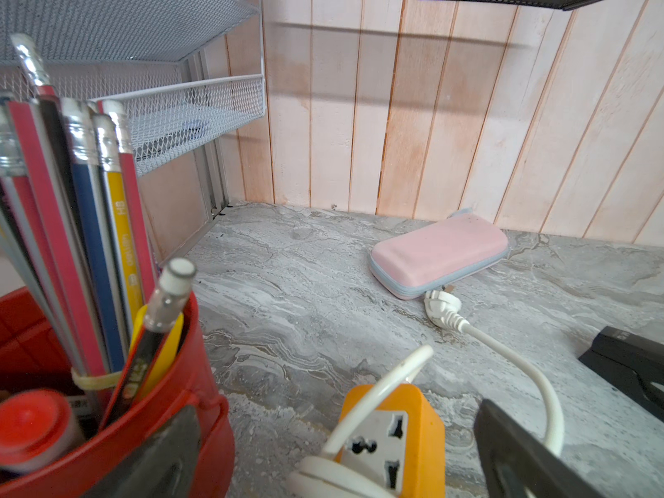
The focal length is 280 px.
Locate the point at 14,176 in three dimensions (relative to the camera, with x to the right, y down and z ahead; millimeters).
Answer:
(-99, -21, 89)

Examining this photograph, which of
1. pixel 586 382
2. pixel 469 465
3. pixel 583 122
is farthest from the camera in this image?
pixel 583 122

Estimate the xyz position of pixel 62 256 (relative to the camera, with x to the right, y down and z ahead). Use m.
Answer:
(-0.093, 0.002, 0.097)

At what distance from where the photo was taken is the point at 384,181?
43.2 cm

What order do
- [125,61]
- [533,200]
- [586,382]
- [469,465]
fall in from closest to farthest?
[469,465] < [586,382] < [125,61] < [533,200]

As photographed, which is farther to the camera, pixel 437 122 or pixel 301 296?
pixel 437 122

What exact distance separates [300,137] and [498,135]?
28.0cm

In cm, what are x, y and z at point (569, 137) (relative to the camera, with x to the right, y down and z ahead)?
(32.8, -14.3, 38.1)

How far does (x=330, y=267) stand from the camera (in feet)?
1.065

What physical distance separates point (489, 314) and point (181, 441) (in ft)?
0.926

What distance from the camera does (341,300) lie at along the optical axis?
0.283 meters

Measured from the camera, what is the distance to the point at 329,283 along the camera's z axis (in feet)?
0.994

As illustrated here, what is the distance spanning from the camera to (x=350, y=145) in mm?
411

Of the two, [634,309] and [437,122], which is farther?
[437,122]

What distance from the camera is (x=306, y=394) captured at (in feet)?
0.676

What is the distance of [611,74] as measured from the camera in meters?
0.345

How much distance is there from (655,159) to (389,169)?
0.368 m

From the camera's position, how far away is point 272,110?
0.399 m

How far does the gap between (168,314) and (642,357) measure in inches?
12.25

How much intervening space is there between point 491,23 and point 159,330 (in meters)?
0.443

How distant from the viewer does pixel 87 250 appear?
0.103 metres

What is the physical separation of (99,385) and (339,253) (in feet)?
0.859
